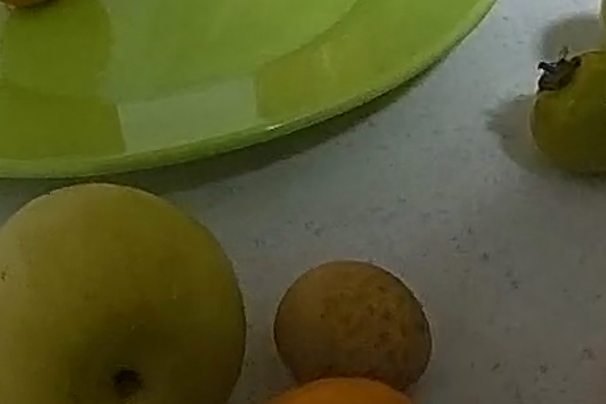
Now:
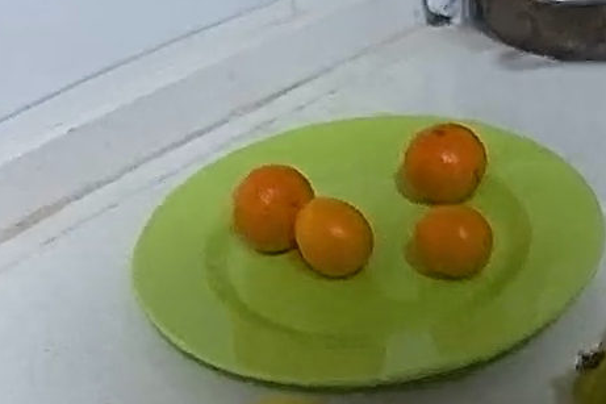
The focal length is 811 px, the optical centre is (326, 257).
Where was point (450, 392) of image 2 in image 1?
[335, 152]
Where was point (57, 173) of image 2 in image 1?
out of view
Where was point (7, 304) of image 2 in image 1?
out of view
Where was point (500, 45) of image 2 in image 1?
out of view
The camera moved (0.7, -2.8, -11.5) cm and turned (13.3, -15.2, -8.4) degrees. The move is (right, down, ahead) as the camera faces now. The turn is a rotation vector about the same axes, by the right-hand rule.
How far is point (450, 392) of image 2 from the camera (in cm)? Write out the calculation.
Same point in image 1: (335, 152)
Lens distortion: small
Corrected for the turn = (335, 152) rotated by (-13.3, 15.2, 8.4) degrees = (558, 360)
Shift in x = 558 − 450 = 108 px
Pixels from centre = 558 − 326 = 232 px
Depth = (focal length × move right − pixels from centre × move ahead) / shift = (811 × 0.7 − 232 × (-11.5)) / 108 = (567.7 − (-2668)) / 108 = 3235.7 / 108 = 30.0 cm
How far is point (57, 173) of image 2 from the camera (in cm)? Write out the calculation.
Same point in image 1: out of view, so can't triangulate
Estimated depth ≈ 46.5 cm
